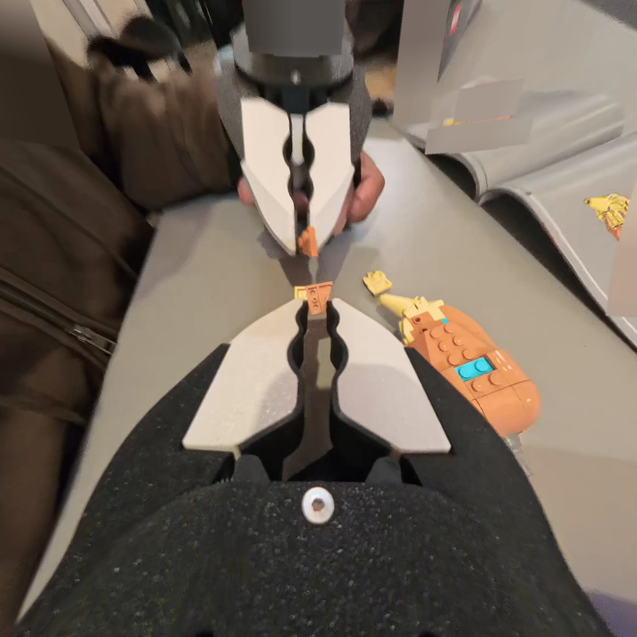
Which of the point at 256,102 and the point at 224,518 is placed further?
the point at 256,102

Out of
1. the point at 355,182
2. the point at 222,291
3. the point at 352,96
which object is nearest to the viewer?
the point at 352,96

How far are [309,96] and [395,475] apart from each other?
7.90 inches

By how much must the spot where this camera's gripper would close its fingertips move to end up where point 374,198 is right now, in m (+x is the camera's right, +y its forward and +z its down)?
(0.043, 0.062, -0.084)

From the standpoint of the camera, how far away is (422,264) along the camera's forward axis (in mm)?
212

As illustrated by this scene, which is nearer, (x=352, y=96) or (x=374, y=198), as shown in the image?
(x=352, y=96)

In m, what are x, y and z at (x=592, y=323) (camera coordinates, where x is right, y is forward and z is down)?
(0.171, 0.167, 0.003)

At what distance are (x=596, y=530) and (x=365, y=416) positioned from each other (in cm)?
14.6

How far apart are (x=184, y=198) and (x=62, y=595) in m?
0.335

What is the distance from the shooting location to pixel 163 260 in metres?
0.271

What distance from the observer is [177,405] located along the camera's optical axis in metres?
0.073

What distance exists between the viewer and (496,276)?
0.195 meters

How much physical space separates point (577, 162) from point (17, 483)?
0.436 meters

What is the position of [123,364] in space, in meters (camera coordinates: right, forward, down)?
(-0.160, 0.219, 0.037)

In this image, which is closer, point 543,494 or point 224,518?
point 224,518

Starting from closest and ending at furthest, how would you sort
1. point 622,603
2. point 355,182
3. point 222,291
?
point 622,603 → point 355,182 → point 222,291

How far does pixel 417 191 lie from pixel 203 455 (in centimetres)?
27.1

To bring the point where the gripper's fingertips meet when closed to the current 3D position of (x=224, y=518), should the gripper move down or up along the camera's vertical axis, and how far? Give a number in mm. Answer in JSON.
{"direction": "down", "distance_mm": 44}

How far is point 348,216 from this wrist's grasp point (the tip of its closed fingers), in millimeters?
95

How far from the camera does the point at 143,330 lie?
0.763ft

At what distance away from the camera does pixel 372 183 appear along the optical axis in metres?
0.206

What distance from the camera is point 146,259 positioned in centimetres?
28.9

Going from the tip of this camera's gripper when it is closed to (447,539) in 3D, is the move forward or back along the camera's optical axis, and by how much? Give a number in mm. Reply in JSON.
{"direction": "back", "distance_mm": 98}

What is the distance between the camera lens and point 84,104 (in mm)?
257

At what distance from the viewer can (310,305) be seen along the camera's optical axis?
0.465 ft

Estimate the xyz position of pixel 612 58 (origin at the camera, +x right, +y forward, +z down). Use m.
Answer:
(0.322, 0.292, -0.284)

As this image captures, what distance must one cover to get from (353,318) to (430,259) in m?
0.135
